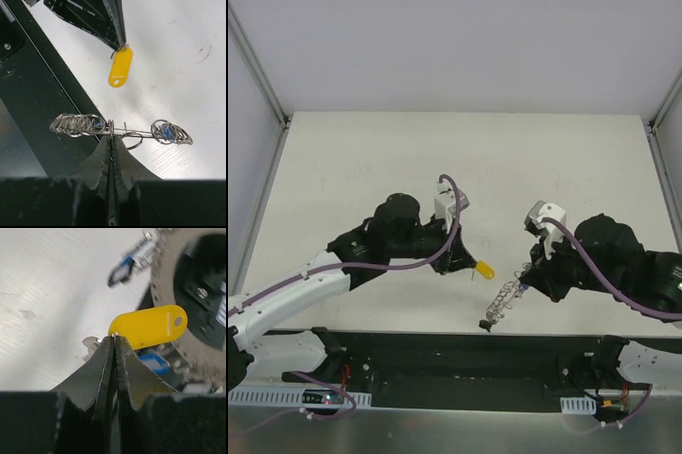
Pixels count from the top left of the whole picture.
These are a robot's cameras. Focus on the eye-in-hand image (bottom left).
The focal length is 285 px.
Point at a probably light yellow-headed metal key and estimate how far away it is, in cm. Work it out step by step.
Position in the image: (147, 326)
Opposite edges: (144, 310), (152, 346)
Span in pixels = sqrt((152 - 144)^2 + (346 - 310)^2) = 37 px
Physical span: about 2.2 cm
Distance = focal length * physical span / span in pixels = 285 * 2.2 / 37 = 16.9 cm
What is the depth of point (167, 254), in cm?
23.3
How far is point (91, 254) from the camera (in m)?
0.363
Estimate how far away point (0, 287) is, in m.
0.304
